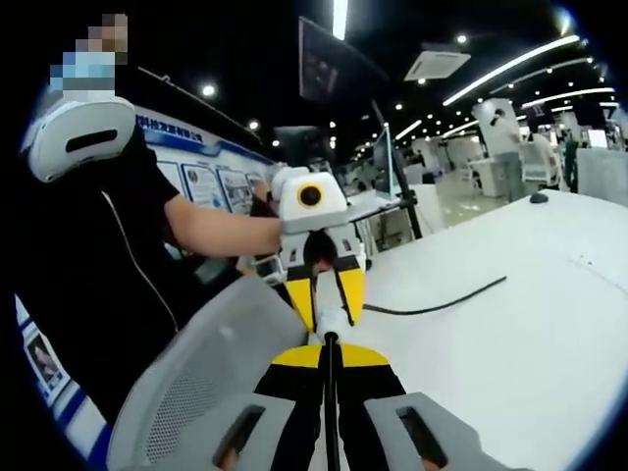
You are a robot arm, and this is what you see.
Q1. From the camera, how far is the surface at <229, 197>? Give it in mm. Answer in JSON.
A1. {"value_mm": 2625}

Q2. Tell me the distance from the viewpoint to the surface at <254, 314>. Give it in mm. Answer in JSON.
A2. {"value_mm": 337}

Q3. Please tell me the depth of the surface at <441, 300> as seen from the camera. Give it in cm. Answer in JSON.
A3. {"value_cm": 33.0}

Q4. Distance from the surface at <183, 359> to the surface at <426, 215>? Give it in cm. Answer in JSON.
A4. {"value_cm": 215.1}

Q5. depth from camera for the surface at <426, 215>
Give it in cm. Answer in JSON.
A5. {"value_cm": 190.5}

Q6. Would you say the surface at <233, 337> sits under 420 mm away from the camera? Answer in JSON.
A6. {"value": true}

